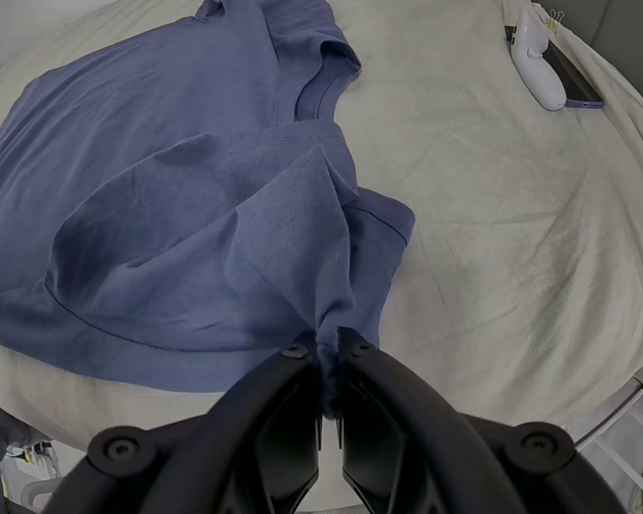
73 mm — is point (x=233, y=346) closer than that to the camera? Return a boolean.
False
Find the depth of point (x=103, y=250). Answer in a sentence.
Looking through the camera, point (x=103, y=250) is about 162 mm away.
In this picture, how far from the camera is point (x=467, y=128)? Answer in a sentence.
From the lens, point (x=467, y=128) is about 191 mm away.
In the actual world, point (x=233, y=346) is how far from point (x=421, y=101)? Answer in a sentence.
The distance from point (x=233, y=346) to point (x=421, y=101) is 226 mm.
Estimate the distance from the camera to point (x=267, y=115). Answer in a sentence.
In this image, the depth of point (x=267, y=115) is roughly 201 mm.
Checking: how far is point (x=267, y=115) from point (x=569, y=145)? Answer in a sentence.
Taking depth into account, point (x=267, y=115) and point (x=569, y=145) are 266 mm apart.
How far is point (x=405, y=144) from me, looking through this camera? Answer in a sentence.
The estimated depth of point (x=405, y=144) from the camera is 189 mm.
Does the gap between the lens and point (x=569, y=145) exceed 100 mm? Return a boolean.
True
